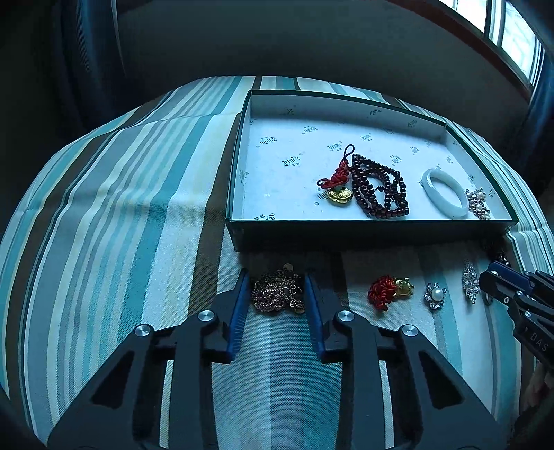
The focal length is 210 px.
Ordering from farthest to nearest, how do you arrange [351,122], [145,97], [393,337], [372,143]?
[145,97] > [351,122] > [372,143] > [393,337]

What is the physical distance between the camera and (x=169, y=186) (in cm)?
17.5

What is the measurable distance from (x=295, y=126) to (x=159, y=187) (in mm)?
169

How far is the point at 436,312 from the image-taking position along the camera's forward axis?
0.378 ft

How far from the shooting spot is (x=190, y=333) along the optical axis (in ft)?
0.215

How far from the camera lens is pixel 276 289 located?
0.122 metres

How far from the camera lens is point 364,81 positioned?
594mm

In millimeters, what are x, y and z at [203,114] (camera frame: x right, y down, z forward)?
(-116, -176, 294)

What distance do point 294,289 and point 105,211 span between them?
18.3 centimetres

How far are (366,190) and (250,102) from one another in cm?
18.0

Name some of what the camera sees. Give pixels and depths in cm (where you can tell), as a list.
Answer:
- gold chain (277, 293)
- box (364, 235): 12.7 cm

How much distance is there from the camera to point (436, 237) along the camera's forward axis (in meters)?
0.139

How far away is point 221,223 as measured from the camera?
0.506 feet

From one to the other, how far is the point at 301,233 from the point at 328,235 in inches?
0.66

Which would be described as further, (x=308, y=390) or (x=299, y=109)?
(x=299, y=109)

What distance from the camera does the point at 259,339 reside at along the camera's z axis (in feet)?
0.357

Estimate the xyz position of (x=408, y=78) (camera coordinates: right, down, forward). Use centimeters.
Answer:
(49.2, -54.9, 54.2)

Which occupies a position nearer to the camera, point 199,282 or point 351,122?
point 199,282
